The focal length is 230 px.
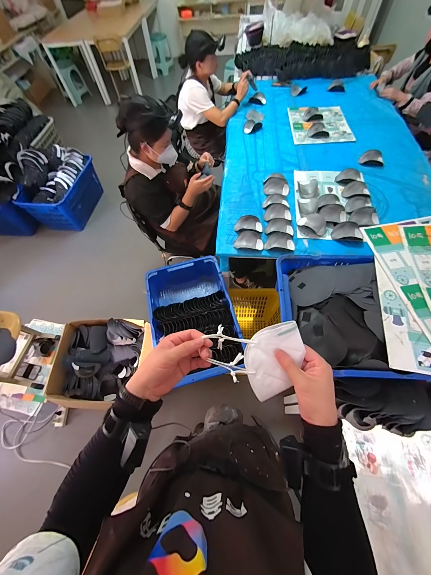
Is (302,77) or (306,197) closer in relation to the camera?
(306,197)

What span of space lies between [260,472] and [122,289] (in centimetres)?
200.4

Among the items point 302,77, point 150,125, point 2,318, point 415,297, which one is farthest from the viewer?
point 302,77

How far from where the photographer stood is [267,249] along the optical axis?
3.553 ft

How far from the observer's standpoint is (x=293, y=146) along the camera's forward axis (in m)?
1.51

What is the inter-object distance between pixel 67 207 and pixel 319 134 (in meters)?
2.16

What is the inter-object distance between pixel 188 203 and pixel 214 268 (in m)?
0.40

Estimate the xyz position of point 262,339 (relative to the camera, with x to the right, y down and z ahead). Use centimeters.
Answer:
(8.5, 9.3, 40.5)

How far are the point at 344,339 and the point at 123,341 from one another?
3.577ft

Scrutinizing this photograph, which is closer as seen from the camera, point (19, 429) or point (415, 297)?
point (415, 297)

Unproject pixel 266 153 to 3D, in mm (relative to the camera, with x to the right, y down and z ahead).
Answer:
(338, -889, 1494)

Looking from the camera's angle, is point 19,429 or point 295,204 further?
point 19,429

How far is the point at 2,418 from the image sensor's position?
1425 millimetres

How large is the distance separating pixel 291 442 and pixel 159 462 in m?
0.32

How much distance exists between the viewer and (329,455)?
34.5 centimetres

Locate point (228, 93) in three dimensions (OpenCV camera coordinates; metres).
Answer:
(0.112, -1.719, 1.993)

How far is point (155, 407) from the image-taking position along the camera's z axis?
1.279 ft

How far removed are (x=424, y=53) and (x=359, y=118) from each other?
722mm

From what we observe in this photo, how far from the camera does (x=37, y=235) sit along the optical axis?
230.4 centimetres

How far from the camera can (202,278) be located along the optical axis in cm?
142.8

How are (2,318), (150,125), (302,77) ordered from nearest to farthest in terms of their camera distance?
(150,125)
(2,318)
(302,77)

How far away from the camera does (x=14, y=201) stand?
2.00m

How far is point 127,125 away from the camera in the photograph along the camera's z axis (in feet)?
3.44
